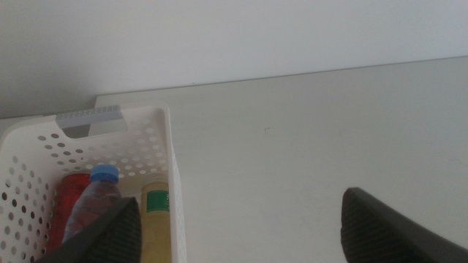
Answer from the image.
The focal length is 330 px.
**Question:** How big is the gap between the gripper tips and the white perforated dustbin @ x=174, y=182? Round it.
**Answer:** About 21 centimetres.

